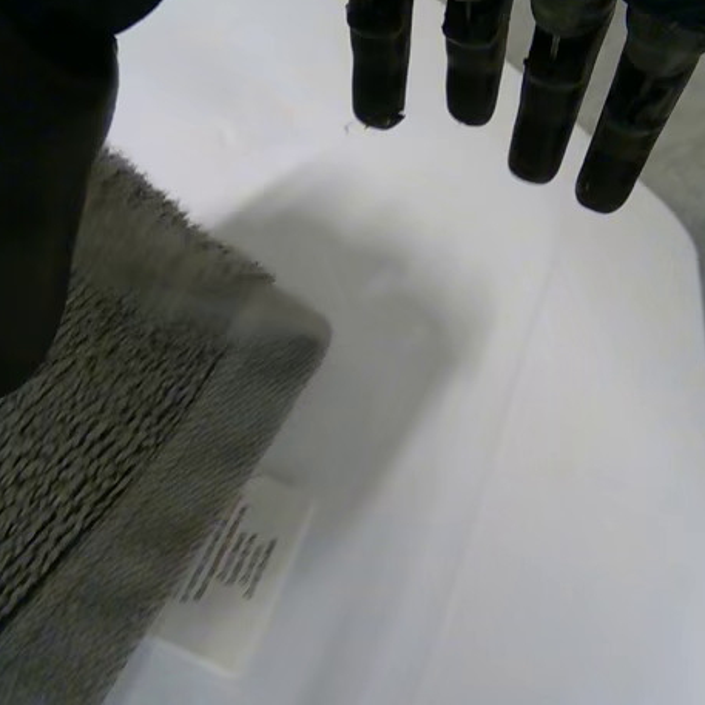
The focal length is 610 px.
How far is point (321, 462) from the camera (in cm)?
17.2
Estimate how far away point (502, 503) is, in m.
0.203
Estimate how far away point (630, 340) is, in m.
0.330
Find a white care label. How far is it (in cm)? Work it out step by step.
Location: (219, 611)
Edges: (195, 655), (288, 487)
Apparent size = sqrt((288 - 195)^2 + (655 - 487)^2) = 192 px
Actual size ≈ 4.5 cm
Distance from the camera = focal length * actual size / apparent size = 610 * 4.5 / 192 = 14.3 cm
